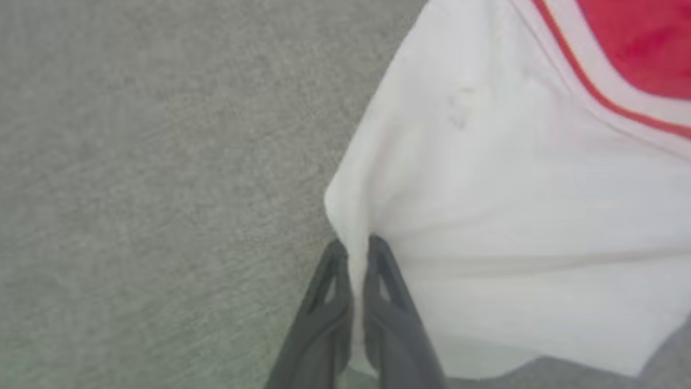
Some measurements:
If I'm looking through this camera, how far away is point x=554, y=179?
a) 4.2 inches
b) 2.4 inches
a
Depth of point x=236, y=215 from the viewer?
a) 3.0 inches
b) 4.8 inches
b
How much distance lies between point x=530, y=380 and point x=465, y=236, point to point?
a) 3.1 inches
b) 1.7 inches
b
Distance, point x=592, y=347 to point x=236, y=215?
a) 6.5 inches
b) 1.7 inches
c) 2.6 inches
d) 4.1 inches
d
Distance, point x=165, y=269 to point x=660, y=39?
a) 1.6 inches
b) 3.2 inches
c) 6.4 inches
c
